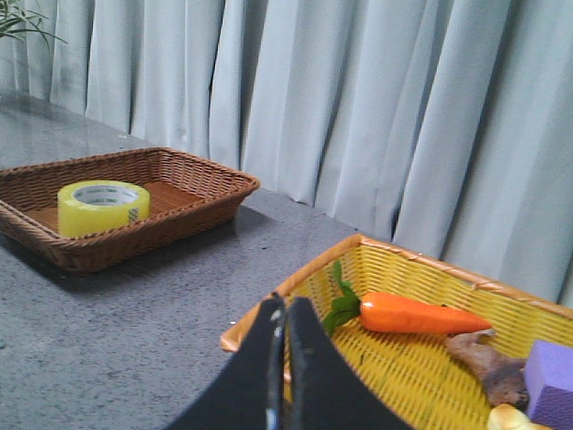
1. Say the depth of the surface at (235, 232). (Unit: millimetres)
The camera is 687 millimetres from the surface at (235, 232).
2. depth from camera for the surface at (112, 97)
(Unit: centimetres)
Somewhere near 110 centimetres.
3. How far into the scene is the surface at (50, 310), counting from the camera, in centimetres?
The depth is 46 centimetres.
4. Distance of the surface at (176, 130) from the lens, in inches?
It's about 39 inches away.
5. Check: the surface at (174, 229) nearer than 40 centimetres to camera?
no
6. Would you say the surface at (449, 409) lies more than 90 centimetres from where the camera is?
no
